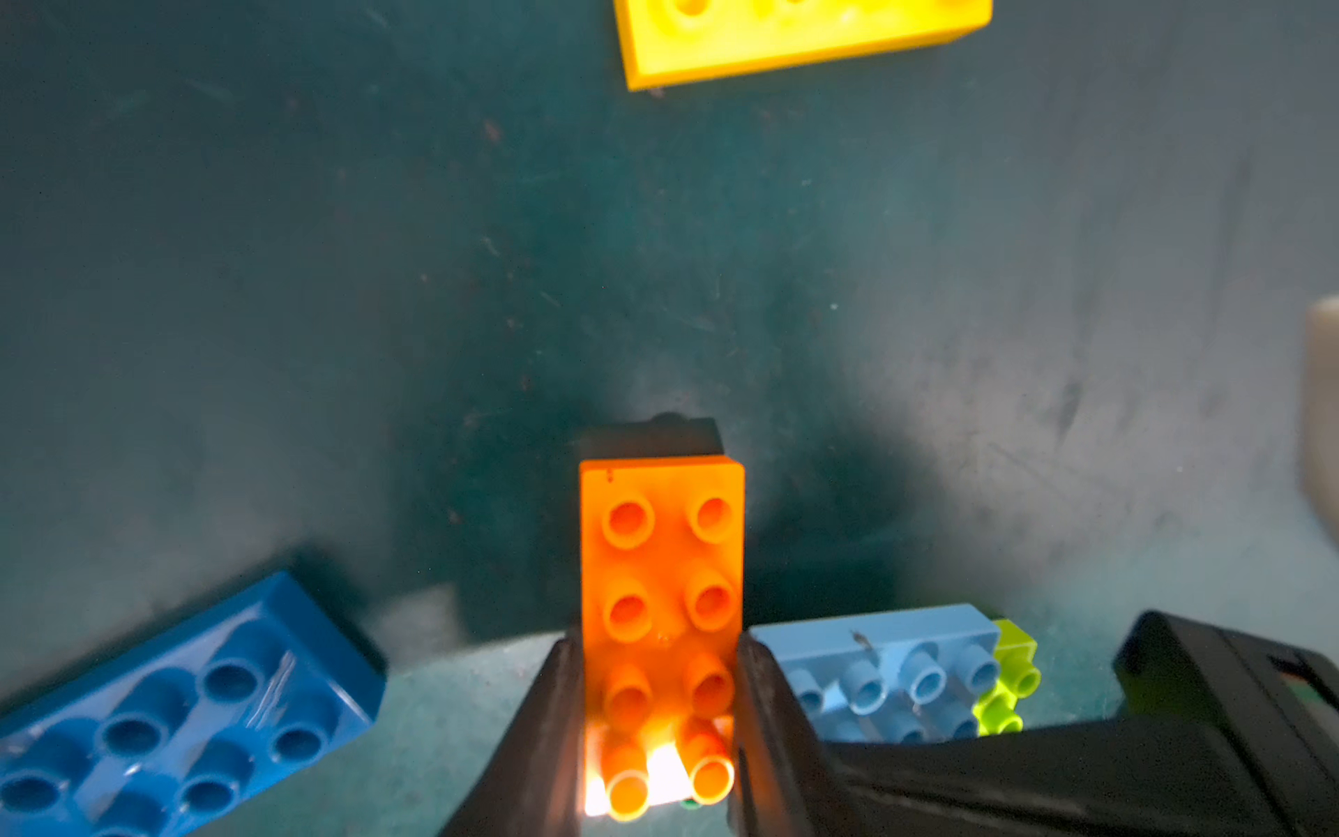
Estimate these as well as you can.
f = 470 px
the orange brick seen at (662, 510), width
Maybe 3.0 centimetres.
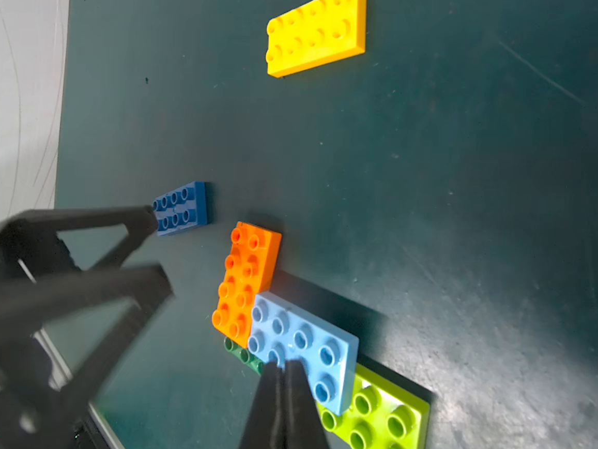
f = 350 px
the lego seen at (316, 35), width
Maybe 3.6 centimetres.
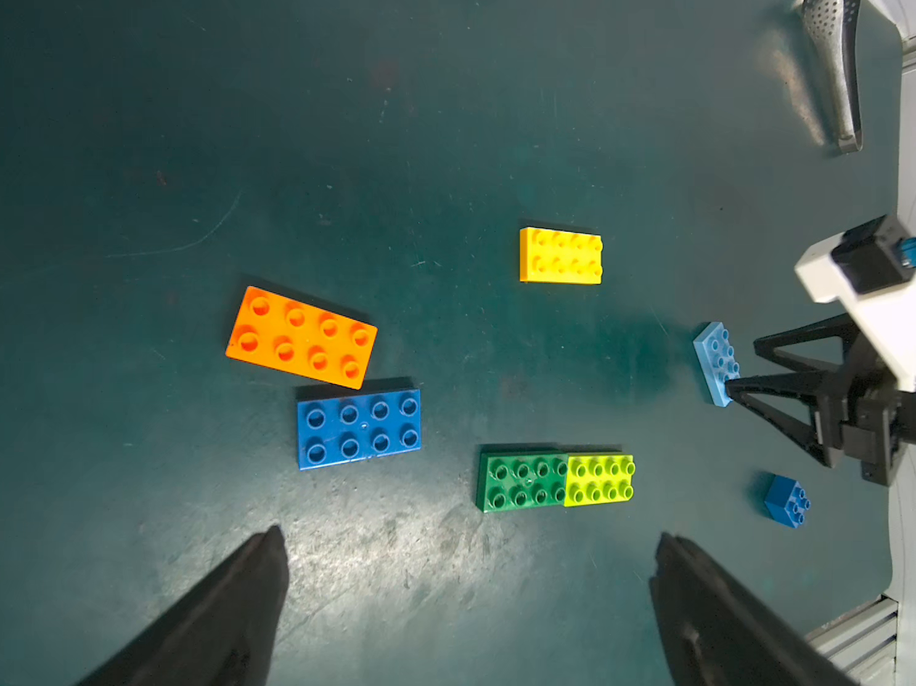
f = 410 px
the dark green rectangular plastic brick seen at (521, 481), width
Maybe 3.3 centimetres.
